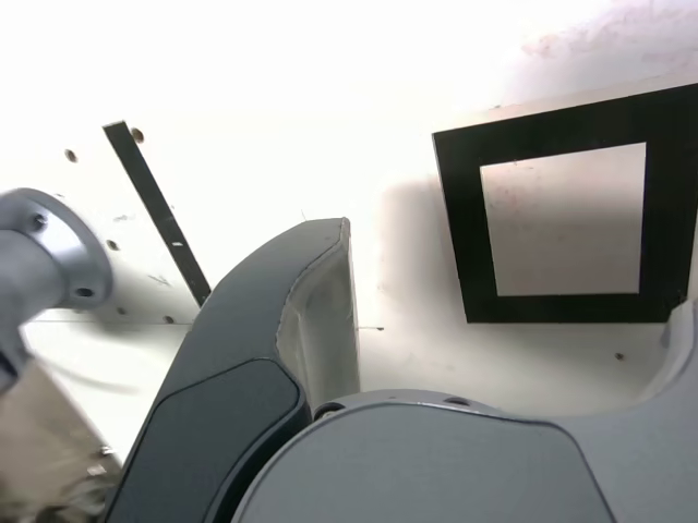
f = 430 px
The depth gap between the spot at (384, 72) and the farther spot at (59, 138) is 9 cm.
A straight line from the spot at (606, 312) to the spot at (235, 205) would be 20 cm long.
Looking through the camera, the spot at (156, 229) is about 29 cm away.
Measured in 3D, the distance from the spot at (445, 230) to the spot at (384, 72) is 8 cm.
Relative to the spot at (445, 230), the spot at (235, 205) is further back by 4 cm.
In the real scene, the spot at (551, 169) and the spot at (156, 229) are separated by 24 cm, point to point.
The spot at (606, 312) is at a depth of 20 cm.
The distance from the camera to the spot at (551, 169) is 18 cm.
